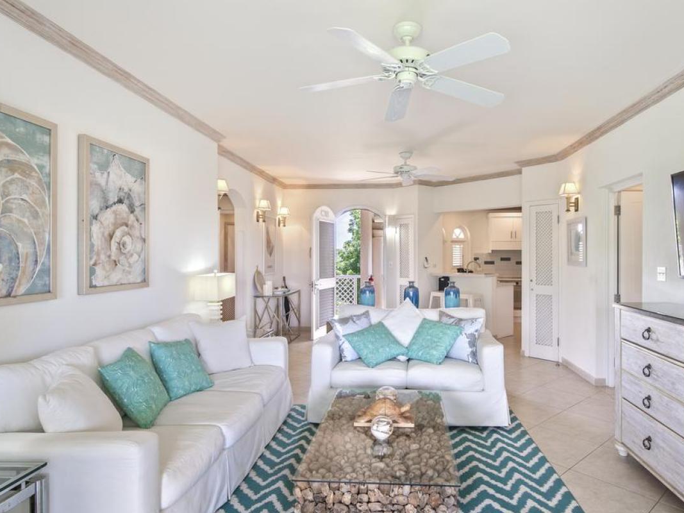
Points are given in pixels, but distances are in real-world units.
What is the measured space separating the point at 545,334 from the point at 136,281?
175 inches

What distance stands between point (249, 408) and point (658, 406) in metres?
2.29

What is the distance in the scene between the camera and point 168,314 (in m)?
3.78

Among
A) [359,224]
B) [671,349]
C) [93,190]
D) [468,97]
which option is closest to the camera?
[671,349]

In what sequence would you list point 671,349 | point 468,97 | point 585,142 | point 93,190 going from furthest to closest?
point 585,142 > point 93,190 > point 468,97 > point 671,349

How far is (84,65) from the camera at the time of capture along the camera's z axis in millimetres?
2841

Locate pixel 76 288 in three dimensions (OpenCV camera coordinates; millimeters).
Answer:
(-1534, 189, 2804)

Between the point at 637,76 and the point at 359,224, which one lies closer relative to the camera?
the point at 637,76

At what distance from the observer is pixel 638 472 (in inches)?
91.4

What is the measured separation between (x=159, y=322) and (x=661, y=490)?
3.58 metres

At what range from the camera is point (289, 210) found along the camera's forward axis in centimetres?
744

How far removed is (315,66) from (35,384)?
89.0 inches

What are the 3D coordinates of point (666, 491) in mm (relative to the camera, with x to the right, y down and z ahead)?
(1828, 1320, 2127)

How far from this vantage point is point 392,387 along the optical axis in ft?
9.62

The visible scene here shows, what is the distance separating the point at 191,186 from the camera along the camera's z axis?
4.13 m

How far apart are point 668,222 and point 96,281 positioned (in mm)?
3870

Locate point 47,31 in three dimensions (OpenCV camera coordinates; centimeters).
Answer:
(-153, -120, 254)

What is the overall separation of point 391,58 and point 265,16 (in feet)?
2.30

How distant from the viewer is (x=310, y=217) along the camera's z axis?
7354 mm

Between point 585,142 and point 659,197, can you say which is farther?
point 585,142

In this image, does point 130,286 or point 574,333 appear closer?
point 130,286

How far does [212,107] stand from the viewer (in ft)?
12.3

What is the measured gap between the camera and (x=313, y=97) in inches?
132
